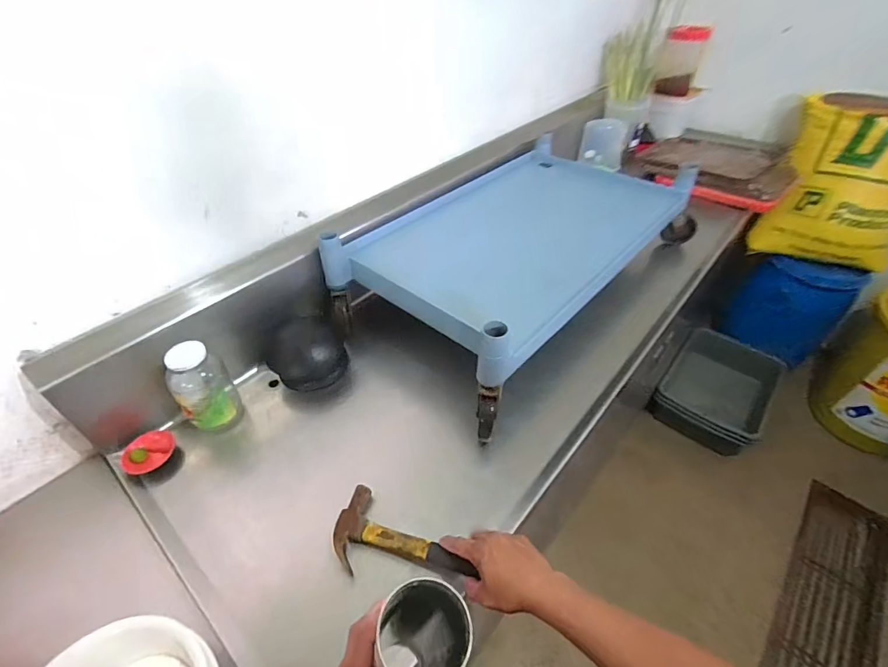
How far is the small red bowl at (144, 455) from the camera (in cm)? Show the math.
Edge pixels: (120, 466), (175, 439)
True size ≈ 11.3 cm
Size in the image = √((175 - 120)² + (466 - 439)²) = 61 px
Focal length ≈ 430 px
Depth = focal length × true size / size in the image = 430 × 11.3 / 61 = 79.7 cm
